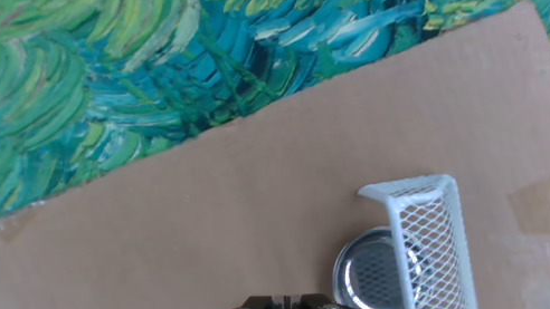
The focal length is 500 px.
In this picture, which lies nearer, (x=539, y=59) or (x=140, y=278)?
(x=140, y=278)

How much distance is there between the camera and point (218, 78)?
0.304 m

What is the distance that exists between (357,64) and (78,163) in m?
0.175

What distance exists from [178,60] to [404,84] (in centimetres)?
13.7

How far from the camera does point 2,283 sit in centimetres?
29.0

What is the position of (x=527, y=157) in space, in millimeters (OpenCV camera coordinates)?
(159, 2, 316)

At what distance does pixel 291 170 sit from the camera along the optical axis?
0.303 m

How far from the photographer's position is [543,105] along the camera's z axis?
316 millimetres

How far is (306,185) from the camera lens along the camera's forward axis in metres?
0.304

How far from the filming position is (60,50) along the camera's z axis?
0.972 feet

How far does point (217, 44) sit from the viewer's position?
304mm

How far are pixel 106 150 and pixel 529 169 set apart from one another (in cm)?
26.0

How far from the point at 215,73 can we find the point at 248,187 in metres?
0.071

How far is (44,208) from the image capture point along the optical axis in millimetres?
292

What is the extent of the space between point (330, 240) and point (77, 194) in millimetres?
150

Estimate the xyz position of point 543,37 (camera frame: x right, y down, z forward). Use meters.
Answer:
(0.169, -0.074, 0.316)

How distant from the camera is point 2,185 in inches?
11.57

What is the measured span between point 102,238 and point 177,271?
0.154ft

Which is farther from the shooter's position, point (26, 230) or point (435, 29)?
point (435, 29)

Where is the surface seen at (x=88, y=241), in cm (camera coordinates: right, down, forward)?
(-10.7, 5.0, 29.4)

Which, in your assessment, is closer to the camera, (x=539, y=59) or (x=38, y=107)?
(x=38, y=107)
